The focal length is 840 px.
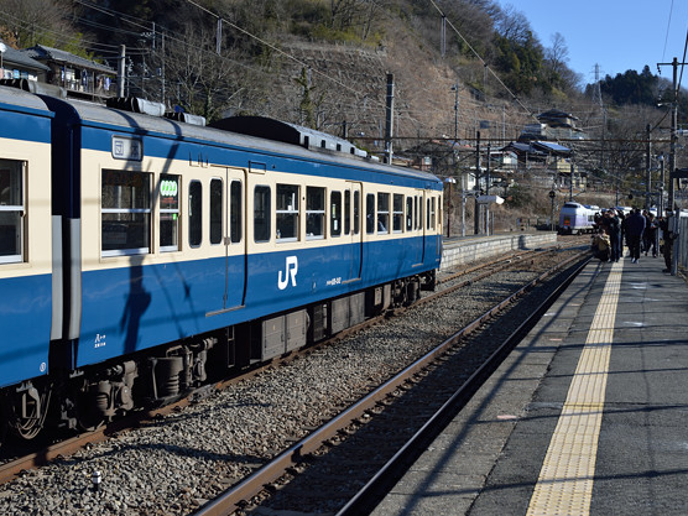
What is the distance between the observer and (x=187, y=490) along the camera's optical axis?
6.36 metres

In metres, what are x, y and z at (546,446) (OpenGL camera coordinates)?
(1.68, -1.56, -6.95)

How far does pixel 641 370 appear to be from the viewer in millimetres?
10172

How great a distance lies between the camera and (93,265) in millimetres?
6902

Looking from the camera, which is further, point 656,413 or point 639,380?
point 639,380

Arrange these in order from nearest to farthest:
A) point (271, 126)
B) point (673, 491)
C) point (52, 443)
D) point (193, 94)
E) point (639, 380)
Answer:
point (673, 491), point (52, 443), point (639, 380), point (271, 126), point (193, 94)

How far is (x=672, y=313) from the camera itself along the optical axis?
50.6ft

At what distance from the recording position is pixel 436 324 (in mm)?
15813

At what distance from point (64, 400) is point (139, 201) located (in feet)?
6.13

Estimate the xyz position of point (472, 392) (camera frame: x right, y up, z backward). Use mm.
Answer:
(1541, -1623, -10094)

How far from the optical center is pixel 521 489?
19.3 ft

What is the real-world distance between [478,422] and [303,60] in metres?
68.1

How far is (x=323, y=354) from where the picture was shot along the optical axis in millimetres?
12523

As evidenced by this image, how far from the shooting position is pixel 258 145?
32.0 ft

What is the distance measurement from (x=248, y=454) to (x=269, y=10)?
72.6m

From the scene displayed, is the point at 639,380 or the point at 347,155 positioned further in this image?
the point at 347,155

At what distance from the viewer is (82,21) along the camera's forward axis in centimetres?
7012

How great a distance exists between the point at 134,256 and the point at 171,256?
63 centimetres

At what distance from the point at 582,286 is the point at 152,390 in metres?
15.6

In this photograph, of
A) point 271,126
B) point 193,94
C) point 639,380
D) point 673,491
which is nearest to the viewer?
point 673,491

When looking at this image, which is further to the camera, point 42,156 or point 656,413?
point 656,413

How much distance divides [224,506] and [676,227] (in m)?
22.6

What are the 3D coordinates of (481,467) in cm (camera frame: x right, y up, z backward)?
(107, -162, -652)
